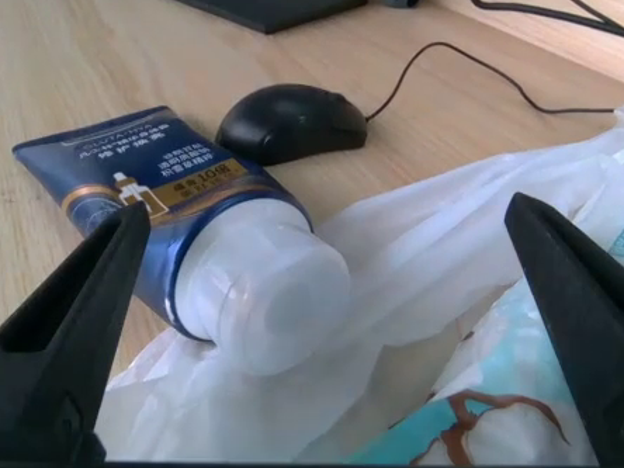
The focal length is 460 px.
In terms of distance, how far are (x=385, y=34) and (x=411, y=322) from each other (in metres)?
0.321

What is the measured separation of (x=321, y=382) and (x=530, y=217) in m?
0.090

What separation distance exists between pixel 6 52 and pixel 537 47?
0.451 meters

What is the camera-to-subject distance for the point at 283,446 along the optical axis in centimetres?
14.6

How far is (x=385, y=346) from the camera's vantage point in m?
0.181

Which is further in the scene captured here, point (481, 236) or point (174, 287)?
point (481, 236)

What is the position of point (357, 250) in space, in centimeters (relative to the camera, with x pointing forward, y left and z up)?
(19.3, -1.9, -0.7)

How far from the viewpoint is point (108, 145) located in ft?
0.702

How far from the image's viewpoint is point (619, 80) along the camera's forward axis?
38.5cm

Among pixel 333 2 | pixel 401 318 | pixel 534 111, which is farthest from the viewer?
pixel 333 2

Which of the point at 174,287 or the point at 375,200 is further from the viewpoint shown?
the point at 375,200

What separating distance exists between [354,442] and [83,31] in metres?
0.397

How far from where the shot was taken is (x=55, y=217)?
8.81 inches

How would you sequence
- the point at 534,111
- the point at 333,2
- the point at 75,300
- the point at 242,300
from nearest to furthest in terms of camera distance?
the point at 75,300
the point at 242,300
the point at 534,111
the point at 333,2

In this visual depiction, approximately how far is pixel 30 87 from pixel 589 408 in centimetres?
36.5

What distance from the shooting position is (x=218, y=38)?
387mm

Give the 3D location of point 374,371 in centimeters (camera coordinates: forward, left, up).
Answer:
(17.6, -2.3, -5.3)

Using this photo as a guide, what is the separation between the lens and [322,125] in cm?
27.4

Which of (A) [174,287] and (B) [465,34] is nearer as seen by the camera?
(A) [174,287]

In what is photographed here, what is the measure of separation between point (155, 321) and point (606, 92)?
1.237ft

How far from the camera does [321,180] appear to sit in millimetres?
263

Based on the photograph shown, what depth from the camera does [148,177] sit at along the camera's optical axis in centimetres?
19.0

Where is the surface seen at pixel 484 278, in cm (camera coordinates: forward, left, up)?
(19.8, -7.3, -1.9)
